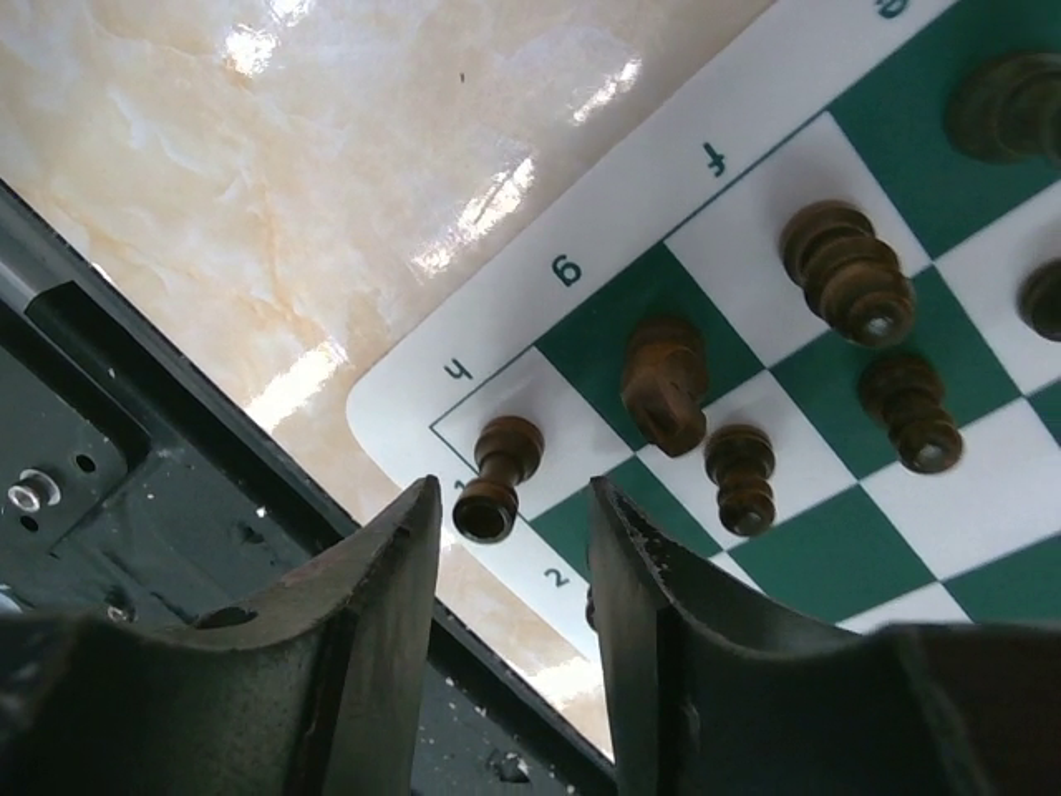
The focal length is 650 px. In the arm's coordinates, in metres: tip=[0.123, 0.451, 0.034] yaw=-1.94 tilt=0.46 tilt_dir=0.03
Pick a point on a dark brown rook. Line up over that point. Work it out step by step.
Dark brown rook: pixel (499, 478)
Spot straight below the gripper: (514, 491)
Gap right in the picture ≈ -0.003 m
Gap up in the picture ≈ 0.004 m
Picture right, in the arm's axes = (cos(yaw), sin(yaw)) = (cos(-1.94), sin(-1.94)) = (-0.361, -0.933)
Picture up, in the arm's axes = (-sin(yaw), cos(yaw)) = (0.933, -0.361)
Move = gap right · picture right + gap up · picture up = -0.003 · (-0.361, -0.933) + 0.004 · (0.933, -0.361) = (0.005, 0.001) m
Target = tip + move = (0.123, 0.451) + (0.005, 0.001) = (0.128, 0.452) m
Length of the move = √(0.005² + 0.001²) = 0.005 m
Lined up already (within 0.02 m)? 0.005 < 0.02, so yes
